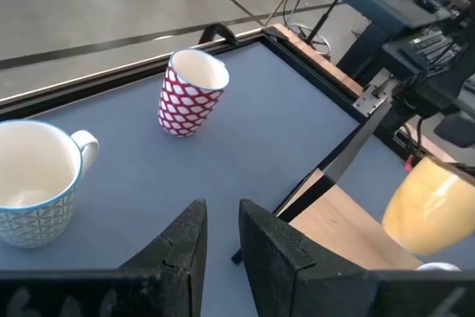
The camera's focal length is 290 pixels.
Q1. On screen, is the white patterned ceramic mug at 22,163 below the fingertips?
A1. no

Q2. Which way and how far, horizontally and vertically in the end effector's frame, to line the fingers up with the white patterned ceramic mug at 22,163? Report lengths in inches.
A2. left: 6.8 inches / down: 1.4 inches

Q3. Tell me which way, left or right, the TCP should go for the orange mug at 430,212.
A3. right

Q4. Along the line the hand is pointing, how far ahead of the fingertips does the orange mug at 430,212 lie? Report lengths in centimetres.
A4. approximately 17.2 centimetres

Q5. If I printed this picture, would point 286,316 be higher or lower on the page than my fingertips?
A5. lower

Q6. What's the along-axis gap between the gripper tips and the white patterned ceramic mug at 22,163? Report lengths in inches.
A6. approximately 5.9 inches

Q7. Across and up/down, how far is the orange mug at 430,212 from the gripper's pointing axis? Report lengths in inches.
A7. right: 9.5 inches / down: 3.9 inches

